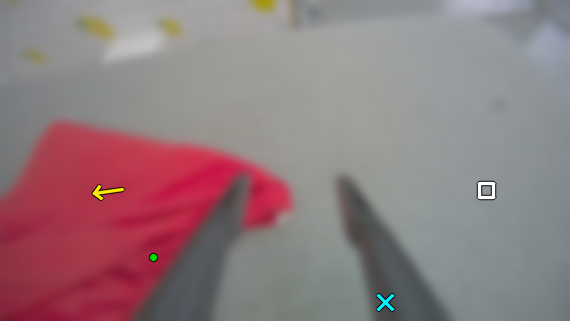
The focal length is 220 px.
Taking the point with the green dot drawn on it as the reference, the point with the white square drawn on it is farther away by 1 inch.
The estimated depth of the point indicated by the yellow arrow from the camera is 8 inches.
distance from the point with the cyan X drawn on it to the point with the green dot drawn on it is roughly 7 inches
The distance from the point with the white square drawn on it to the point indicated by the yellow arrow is 14 inches.
